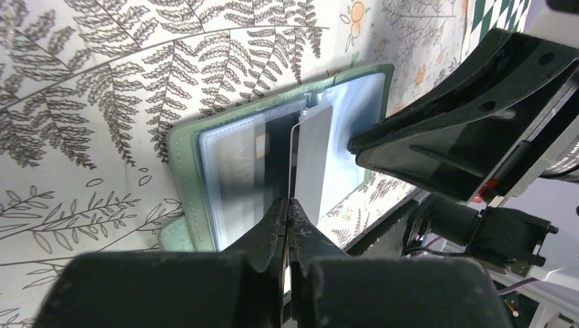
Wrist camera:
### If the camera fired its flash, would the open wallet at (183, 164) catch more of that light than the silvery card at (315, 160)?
Yes.

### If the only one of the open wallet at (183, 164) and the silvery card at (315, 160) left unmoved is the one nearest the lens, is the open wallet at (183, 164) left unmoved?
Yes.

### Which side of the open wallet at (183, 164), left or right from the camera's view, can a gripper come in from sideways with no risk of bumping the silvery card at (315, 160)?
Left.

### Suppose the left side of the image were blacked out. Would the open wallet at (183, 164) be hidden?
Yes.

